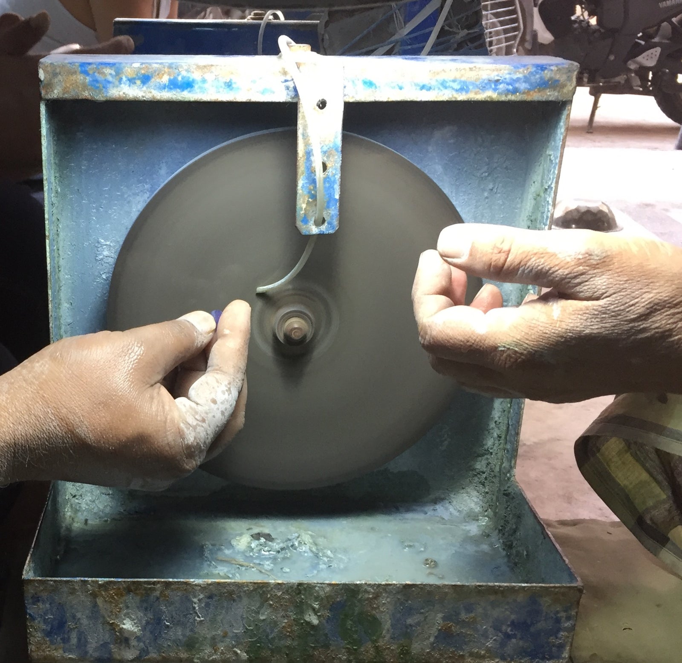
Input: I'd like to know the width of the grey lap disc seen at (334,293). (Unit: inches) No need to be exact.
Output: about 8 inches
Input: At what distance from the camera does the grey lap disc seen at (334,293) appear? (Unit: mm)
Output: about 603 millimeters
